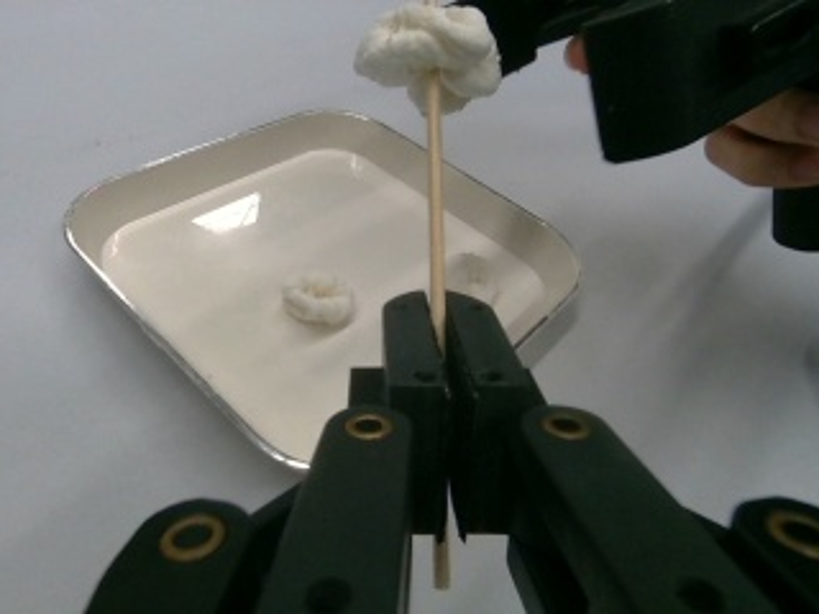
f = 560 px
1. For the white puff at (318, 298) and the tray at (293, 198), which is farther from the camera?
the tray
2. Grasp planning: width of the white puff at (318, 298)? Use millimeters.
23 mm
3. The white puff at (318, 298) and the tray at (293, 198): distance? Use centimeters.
7.3 cm
